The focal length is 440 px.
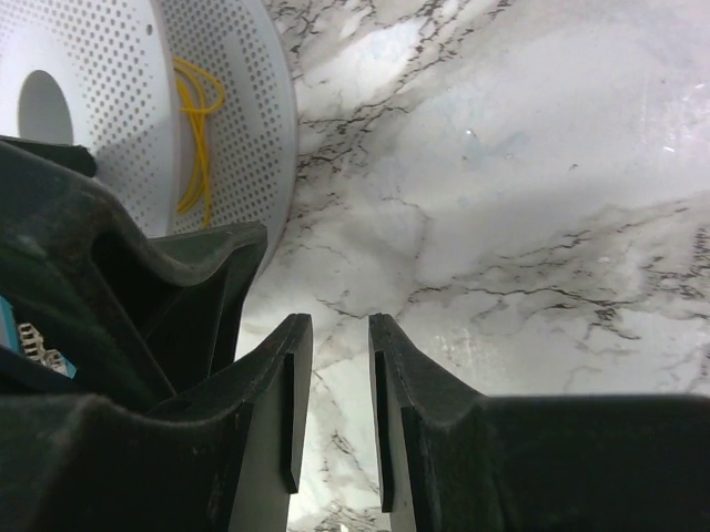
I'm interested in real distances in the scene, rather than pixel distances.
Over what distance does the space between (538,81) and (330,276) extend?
11.6cm

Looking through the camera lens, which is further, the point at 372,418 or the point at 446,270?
the point at 372,418

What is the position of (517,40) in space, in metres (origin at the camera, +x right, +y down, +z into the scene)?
(0.053, -0.076, 0.143)

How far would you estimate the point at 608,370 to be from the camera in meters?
0.145

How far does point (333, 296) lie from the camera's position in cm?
20.5

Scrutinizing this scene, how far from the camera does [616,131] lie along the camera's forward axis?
0.435 ft

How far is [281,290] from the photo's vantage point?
0.223m

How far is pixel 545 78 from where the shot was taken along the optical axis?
141 millimetres

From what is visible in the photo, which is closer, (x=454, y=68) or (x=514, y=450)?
(x=514, y=450)

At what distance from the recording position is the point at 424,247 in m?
0.175

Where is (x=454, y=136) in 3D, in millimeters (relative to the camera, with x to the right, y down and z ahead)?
(36, -49, 161)

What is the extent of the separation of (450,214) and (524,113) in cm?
4.3

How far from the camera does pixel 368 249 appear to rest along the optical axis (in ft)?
0.622

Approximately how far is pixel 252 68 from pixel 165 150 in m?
0.083

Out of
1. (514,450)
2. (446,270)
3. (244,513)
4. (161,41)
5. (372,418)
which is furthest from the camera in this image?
(372,418)

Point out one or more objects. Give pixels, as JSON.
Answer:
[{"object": "thin yellow wire", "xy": [196, 123]}]

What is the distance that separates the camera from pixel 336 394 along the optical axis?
0.214m

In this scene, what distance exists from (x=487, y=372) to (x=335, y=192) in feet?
0.326
